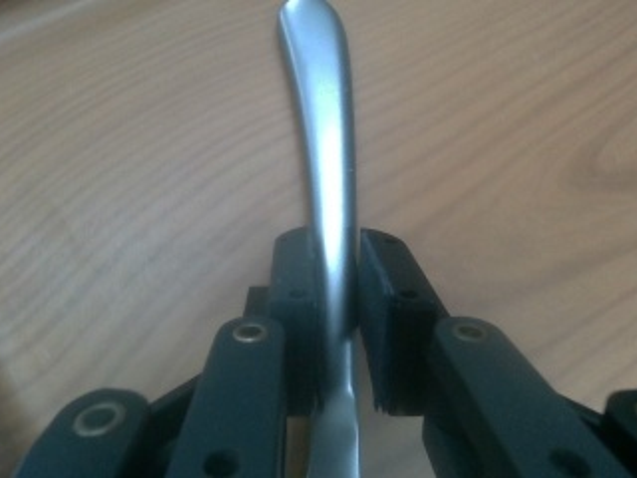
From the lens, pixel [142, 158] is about 11 cm away.
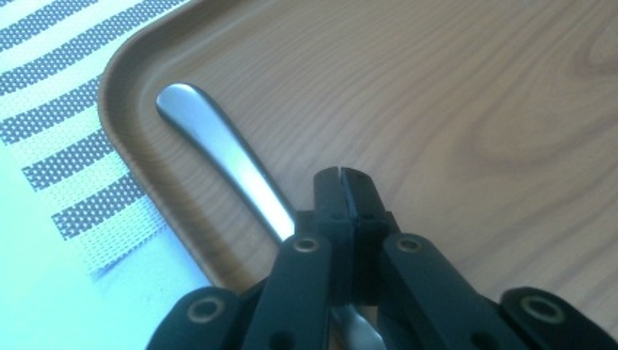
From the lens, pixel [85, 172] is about 12 cm away.
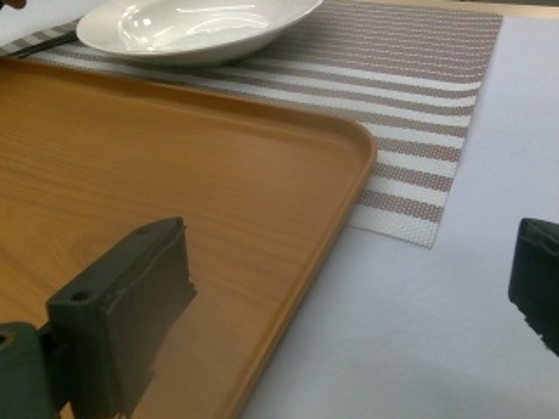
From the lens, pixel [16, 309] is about 16 cm away.
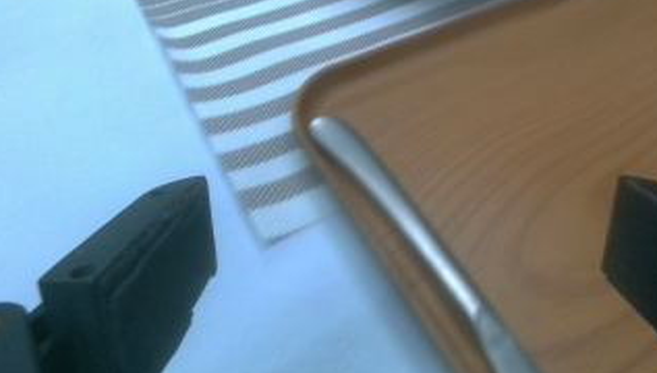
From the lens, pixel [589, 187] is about 18 cm away.
